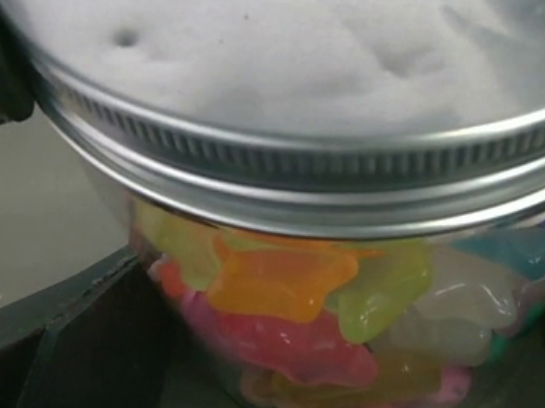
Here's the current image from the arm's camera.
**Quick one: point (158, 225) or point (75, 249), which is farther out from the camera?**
point (75, 249)

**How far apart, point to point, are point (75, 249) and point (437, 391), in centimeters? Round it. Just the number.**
10

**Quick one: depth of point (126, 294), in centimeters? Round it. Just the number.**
12

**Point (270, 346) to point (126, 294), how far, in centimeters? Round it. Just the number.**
4

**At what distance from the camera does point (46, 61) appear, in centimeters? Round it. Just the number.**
6

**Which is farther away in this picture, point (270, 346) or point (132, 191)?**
point (270, 346)

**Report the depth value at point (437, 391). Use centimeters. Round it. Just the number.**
11

